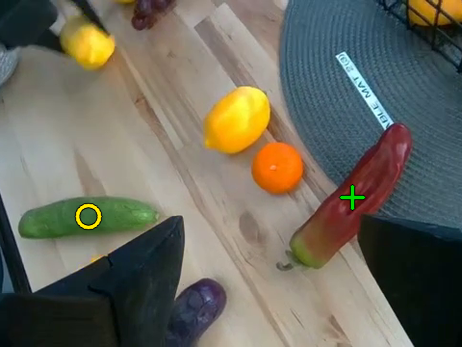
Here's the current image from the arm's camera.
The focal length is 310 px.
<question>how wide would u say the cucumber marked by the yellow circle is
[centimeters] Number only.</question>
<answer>3.7</answer>
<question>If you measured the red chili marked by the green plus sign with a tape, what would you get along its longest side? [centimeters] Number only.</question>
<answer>12.4</answer>
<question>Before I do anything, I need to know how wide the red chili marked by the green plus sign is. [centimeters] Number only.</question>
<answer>3.1</answer>
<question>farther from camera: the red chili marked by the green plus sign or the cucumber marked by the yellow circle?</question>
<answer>cucumber</answer>
